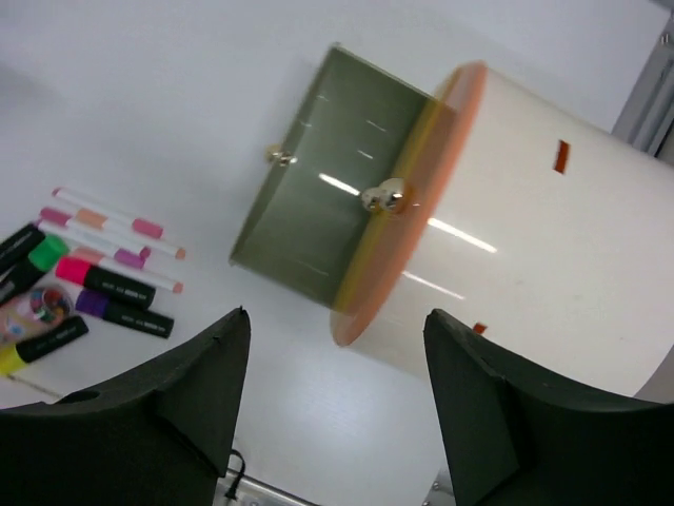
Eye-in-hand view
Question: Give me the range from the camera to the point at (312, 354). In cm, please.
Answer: 48 centimetres

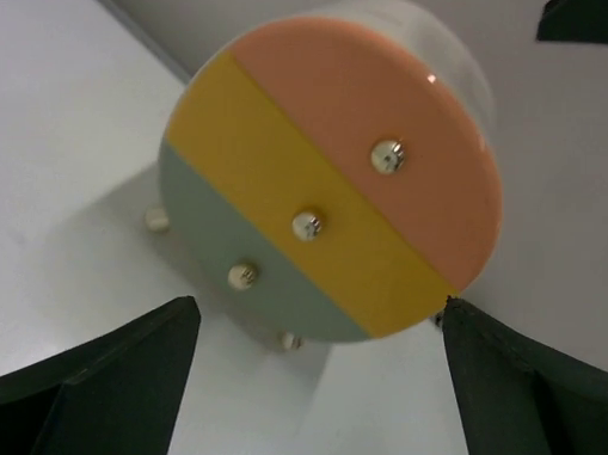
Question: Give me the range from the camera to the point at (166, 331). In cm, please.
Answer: 13 centimetres

